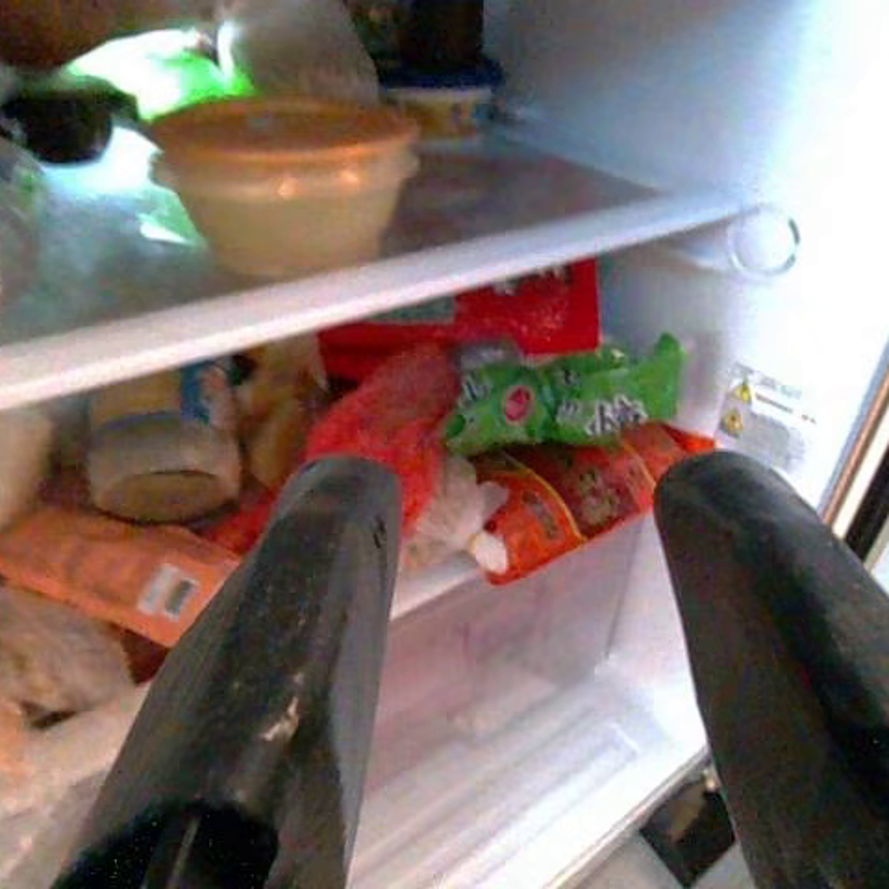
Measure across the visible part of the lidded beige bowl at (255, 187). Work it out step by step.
Real size ≈ 10.0 cm
Edges: (171, 187), (400, 187)
Size in pixels = 400 - 171 = 229 px
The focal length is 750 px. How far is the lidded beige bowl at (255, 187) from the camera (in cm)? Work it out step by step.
Distance = focal length · real size / size in pixels = 750 · 10.0 / 229 = 32.8 cm
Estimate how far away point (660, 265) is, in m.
0.55
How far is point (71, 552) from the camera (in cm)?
38.1
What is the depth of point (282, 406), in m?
0.45
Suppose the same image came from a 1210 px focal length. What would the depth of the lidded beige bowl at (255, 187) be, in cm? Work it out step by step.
Distance = focal length · real size / size in pixels = 1210 · 10.0 / 229 = 52.8 cm
